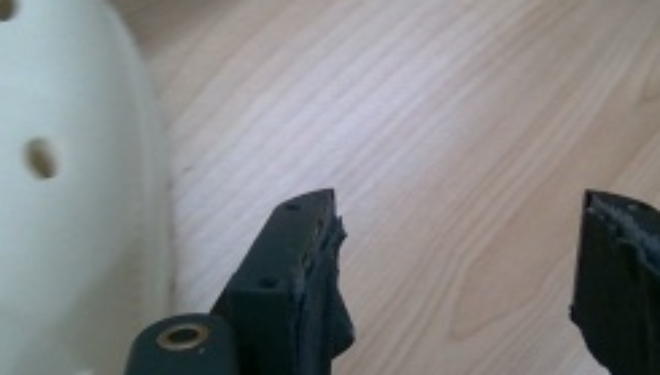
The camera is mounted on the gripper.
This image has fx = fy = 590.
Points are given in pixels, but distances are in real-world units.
Q: What's the distance between the spot at pixel column 286, row 190 and the spot at pixel column 198, row 187?
A: 2.7 cm
Q: How far into the scene is the spot at pixel column 246, row 58, counting from the camera?
1: 72.9 cm
2: 10.8 cm
3: 38.5 cm
4: 20.4 cm
A: 4
Q: The spot at pixel column 284, row 322 and the spot at pixel column 615, row 106: which of them is farther from the lens?
1: the spot at pixel column 615, row 106
2: the spot at pixel column 284, row 322
A: 1
Q: Give me the range from the camera to the spot at pixel column 286, row 190.
1: 78.0 cm
2: 159.2 cm
3: 18.7 cm
4: 38.2 cm
A: 3
Q: The spot at pixel column 198, row 187 is how far from the camera?
1: 31.1 cm
2: 52.6 cm
3: 18.4 cm
4: 89.0 cm
A: 3
Q: Depth estimate for the spot at pixel column 389, row 271, please.
1: 18.1 cm
2: 38.4 cm
3: 26.4 cm
A: 1
